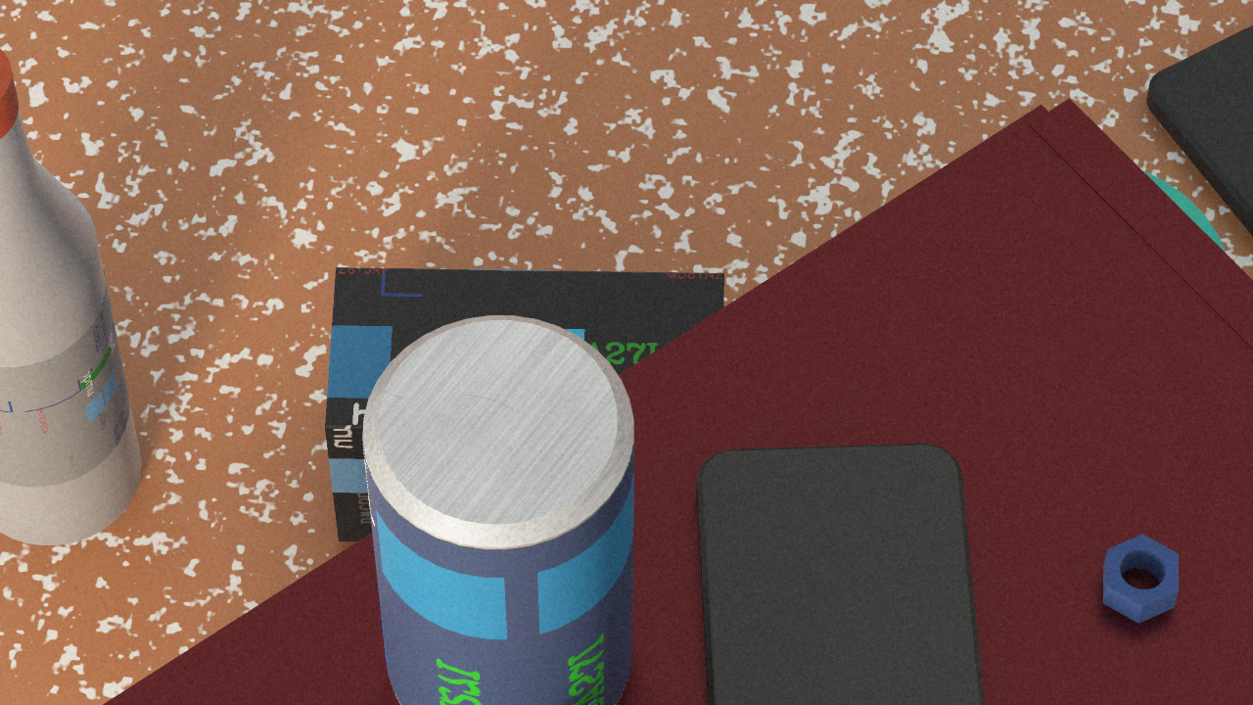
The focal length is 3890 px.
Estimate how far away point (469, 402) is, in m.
0.943
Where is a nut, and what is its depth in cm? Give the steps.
Pixel: (1145, 559)
Endpoints: (1140, 535), (1140, 622)
Size in pixels = 622 - 535 = 87 px
True size: about 2.4 cm
Depth = focal length * true size / size in pixels = 3890 * 2.4 / 87 = 107.3 cm
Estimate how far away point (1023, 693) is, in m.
1.038
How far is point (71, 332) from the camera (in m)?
1.242
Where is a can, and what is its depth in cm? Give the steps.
Pixel: (502, 516)
Endpoints: (370, 510), (632, 510)
Size in pixels = 632 - 370 = 262 px
True size: about 6.4 cm
Depth = focal length * true size / size in pixels = 3890 * 6.4 / 262 = 95.0 cm
